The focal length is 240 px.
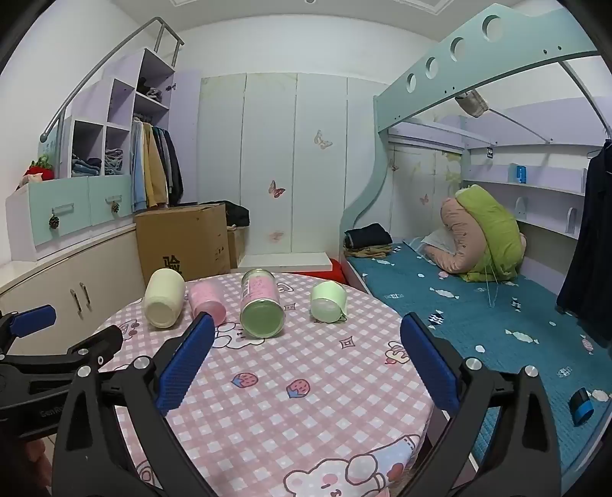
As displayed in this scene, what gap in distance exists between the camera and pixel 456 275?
1.23 meters

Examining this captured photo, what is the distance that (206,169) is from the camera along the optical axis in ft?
5.23

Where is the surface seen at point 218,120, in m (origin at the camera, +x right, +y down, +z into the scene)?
(-0.657, -0.970, 1.500)

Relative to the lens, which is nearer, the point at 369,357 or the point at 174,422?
the point at 174,422

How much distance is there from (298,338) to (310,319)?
56 mm

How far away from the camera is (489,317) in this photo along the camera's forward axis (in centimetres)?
76.1

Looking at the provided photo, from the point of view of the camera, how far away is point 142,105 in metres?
1.09

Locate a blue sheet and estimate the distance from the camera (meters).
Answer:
(477,306), 0.866 meters

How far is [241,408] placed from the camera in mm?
205

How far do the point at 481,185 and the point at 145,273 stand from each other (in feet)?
8.10

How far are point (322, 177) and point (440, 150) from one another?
1.07 m

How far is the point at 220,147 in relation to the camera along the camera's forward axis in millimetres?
1561

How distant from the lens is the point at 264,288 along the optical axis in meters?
0.36

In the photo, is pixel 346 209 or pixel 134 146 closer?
pixel 134 146

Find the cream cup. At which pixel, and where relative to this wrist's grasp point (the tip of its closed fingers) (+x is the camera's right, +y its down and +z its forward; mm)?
(164,303), offset (-224, 49, 191)

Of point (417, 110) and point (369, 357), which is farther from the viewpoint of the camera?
point (417, 110)

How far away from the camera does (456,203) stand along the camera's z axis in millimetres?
1315

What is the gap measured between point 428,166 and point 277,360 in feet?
6.39

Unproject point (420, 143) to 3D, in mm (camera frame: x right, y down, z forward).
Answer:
(925, -857, 1618)
